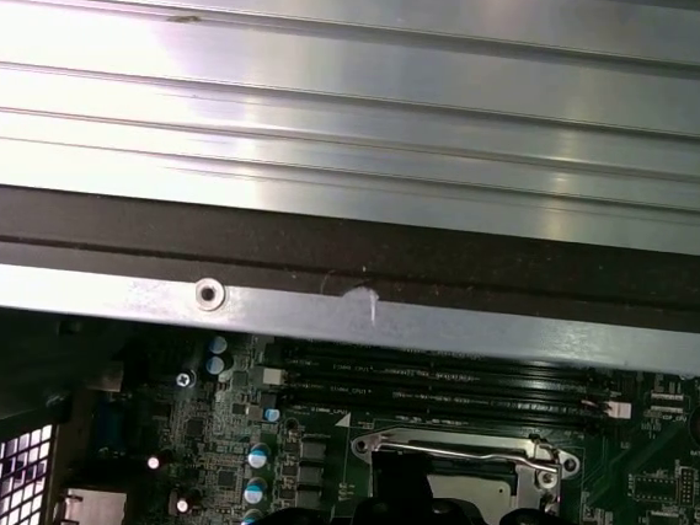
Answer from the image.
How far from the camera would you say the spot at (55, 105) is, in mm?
About 251 millimeters

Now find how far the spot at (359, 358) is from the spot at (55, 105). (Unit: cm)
About 20.1 centimeters

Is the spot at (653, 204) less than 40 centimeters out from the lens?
Yes

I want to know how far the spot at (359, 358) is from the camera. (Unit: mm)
About 217 millimeters

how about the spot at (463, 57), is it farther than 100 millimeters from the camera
Yes

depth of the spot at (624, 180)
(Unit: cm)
About 24.9 centimeters

